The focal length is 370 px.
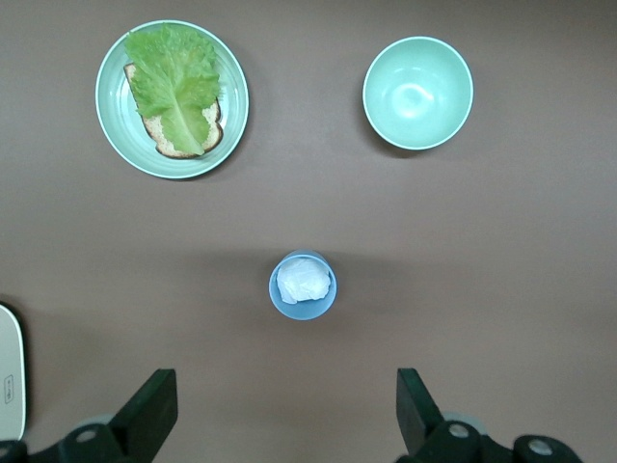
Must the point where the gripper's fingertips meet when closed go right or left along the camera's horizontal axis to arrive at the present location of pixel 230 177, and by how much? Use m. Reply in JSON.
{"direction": "left", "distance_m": 0.102}

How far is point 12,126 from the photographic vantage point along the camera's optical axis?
51.0 cm

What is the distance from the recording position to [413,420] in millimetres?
124

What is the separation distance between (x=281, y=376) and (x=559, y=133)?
0.527 meters

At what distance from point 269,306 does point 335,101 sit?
0.302 meters

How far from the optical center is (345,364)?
0.557 metres

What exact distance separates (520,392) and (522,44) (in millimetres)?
499

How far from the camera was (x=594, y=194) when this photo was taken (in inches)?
20.56

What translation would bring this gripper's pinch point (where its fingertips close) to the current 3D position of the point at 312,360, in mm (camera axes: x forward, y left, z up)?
(392, -12, -123)

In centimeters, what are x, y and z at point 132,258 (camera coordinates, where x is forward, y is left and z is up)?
(53.5, 25.7, -3.3)

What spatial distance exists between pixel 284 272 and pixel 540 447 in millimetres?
398

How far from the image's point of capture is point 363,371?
55.9 centimetres

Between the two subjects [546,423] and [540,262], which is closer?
[540,262]

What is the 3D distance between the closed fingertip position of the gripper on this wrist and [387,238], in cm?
39.0

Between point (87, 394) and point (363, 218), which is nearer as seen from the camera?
point (363, 218)

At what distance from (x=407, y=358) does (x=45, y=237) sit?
21.82 inches

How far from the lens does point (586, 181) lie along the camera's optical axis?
52.0 cm

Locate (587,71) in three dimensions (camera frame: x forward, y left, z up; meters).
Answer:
(0.500, -0.372, 0.221)

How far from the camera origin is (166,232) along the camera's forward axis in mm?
530

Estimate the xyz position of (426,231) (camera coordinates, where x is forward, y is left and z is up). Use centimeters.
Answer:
(53.0, -16.3, 0.5)

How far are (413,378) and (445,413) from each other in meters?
0.512

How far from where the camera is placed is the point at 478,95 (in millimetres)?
504

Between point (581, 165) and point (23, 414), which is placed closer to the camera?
point (581, 165)

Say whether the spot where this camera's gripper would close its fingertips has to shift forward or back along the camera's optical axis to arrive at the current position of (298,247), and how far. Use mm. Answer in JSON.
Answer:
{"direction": "forward", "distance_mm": 369}

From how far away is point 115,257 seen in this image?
535mm
